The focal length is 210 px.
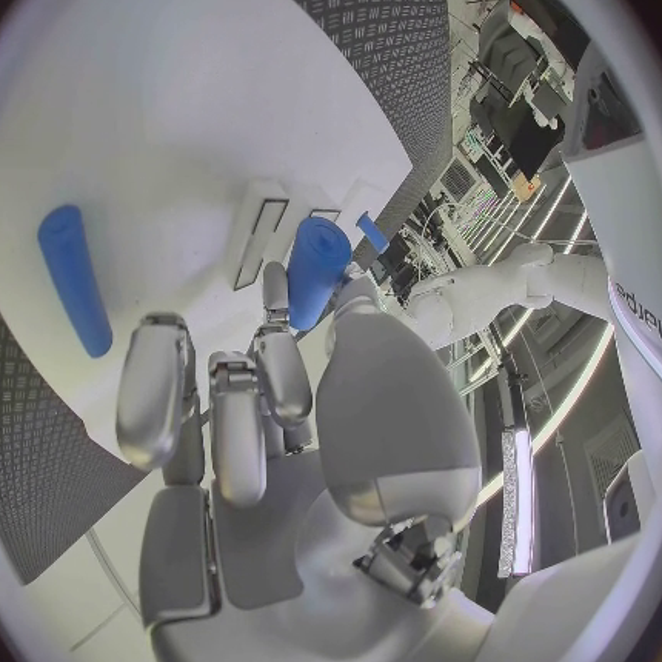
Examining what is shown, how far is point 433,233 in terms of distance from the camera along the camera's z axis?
0.704 meters

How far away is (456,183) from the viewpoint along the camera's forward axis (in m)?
1.803

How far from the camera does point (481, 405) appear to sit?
8.003ft

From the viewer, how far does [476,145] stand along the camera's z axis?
2022 millimetres

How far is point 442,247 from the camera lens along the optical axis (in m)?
0.715

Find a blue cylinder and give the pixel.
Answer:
[74, 279]

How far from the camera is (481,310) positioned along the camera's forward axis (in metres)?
0.329
